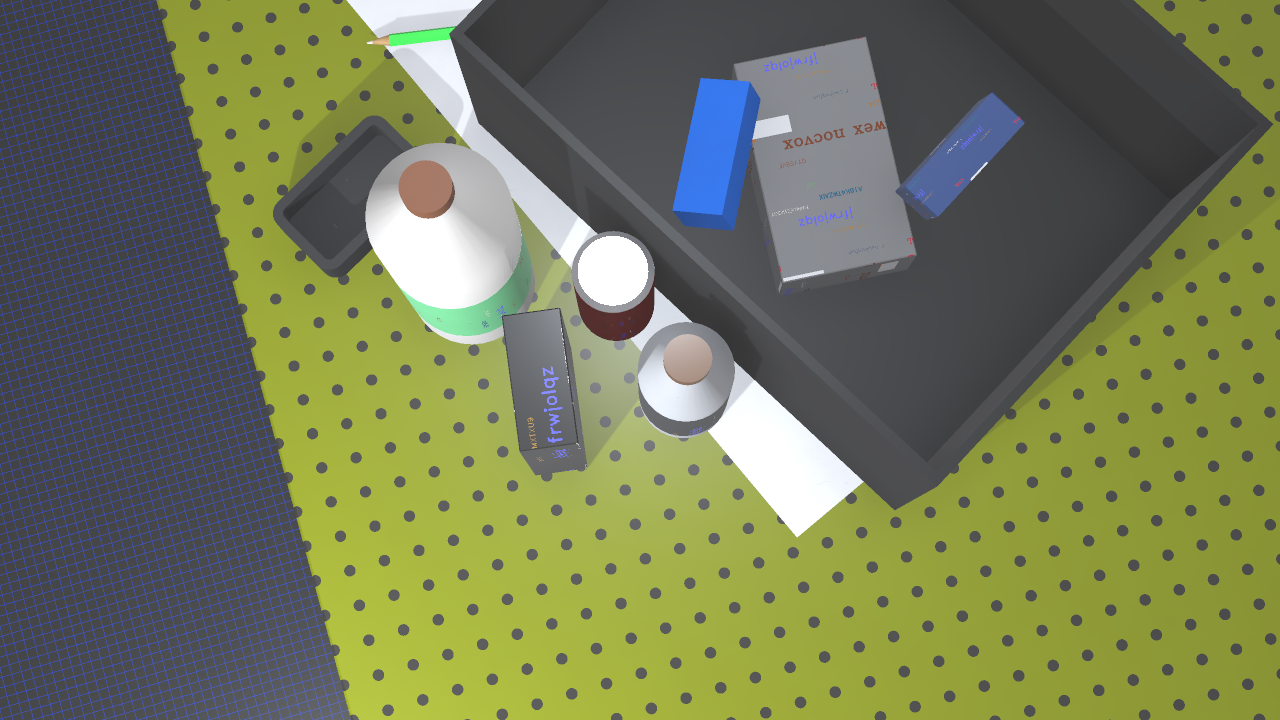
### How far from the camera would you say the box @ [960, 156] is, in meters?
1.36 meters

### Estimate the camera's range to the spot at pixel [220, 280]. Measure in meters.
2.18 meters

### Which of the tray @ [339, 197] and the spot at pixel [46, 508] is the camera farther from?
The spot at pixel [46, 508]

